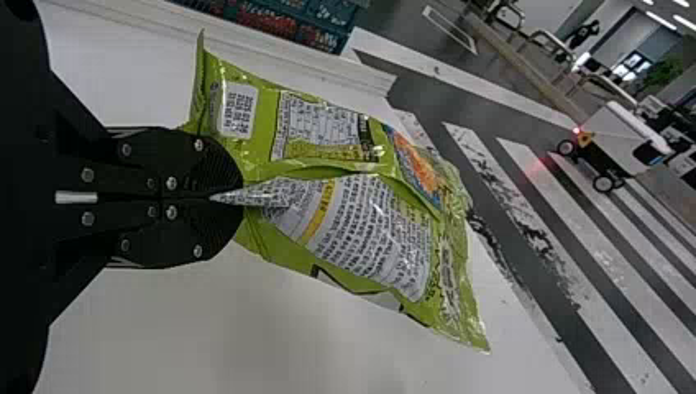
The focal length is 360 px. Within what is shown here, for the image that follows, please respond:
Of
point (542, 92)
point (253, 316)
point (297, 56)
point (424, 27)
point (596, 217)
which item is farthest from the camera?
point (542, 92)

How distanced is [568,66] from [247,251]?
8.966m

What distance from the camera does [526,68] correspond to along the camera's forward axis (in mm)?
6490

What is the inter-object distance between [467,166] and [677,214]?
14.202 ft

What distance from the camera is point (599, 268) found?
98.56 inches

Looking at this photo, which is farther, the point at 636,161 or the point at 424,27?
the point at 424,27

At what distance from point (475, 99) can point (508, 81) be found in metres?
1.920

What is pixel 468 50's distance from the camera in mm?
5487

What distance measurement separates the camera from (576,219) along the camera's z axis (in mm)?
2933

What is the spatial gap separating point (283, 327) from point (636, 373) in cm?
234.1

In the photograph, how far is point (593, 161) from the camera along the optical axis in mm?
3879

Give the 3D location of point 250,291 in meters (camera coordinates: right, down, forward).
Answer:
(-0.086, 0.080, 0.296)

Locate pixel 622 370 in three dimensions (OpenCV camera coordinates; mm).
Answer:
(1380, 897, 1812)

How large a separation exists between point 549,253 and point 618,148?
6.928ft

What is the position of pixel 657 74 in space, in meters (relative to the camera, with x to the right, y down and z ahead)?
(8.849, -3.522, 10.301)

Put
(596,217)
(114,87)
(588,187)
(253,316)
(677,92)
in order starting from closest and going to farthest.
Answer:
1. (253,316)
2. (114,87)
3. (596,217)
4. (588,187)
5. (677,92)

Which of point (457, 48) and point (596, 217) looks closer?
point (596, 217)

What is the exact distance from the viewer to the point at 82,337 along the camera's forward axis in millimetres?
220

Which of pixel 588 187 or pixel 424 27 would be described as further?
pixel 424 27

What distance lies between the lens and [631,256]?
9.683 ft

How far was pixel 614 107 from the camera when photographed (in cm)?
368.6

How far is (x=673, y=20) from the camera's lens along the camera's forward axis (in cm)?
949.5

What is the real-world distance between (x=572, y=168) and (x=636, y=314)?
198.4 centimetres
